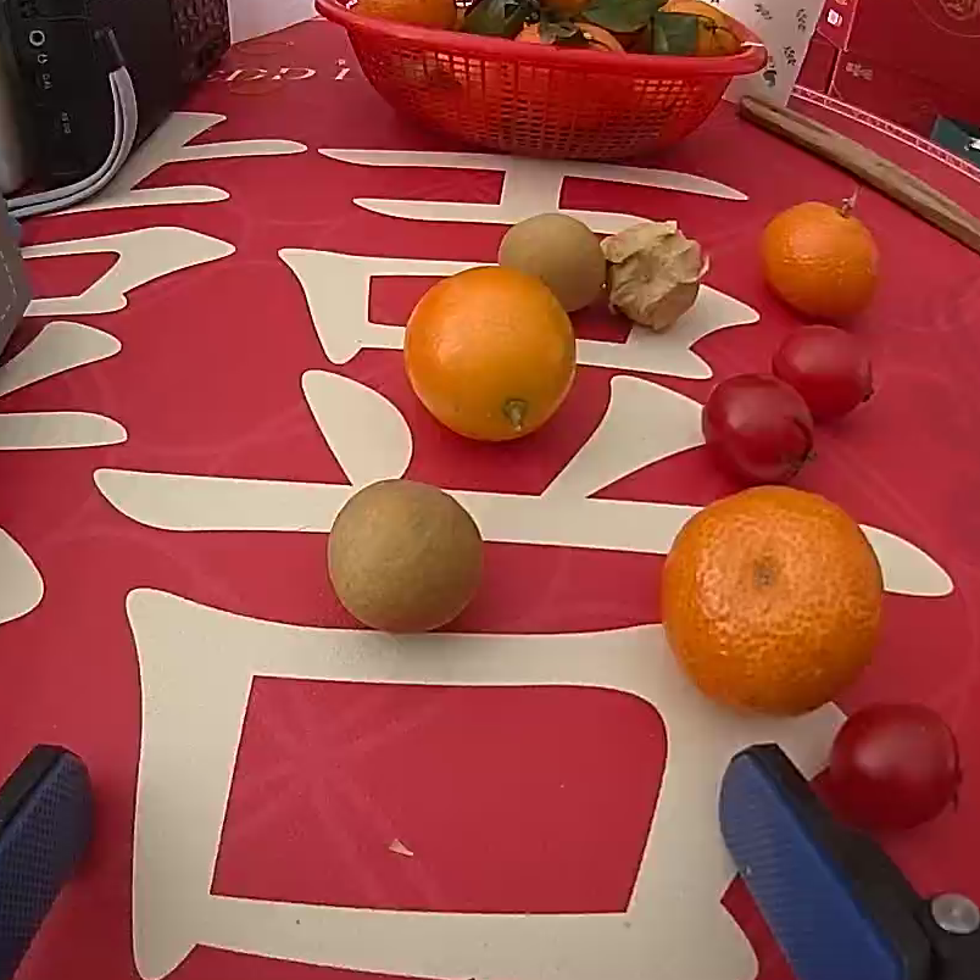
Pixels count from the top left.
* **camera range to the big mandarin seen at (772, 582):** 10 cm.
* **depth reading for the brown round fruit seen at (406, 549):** 12 cm.
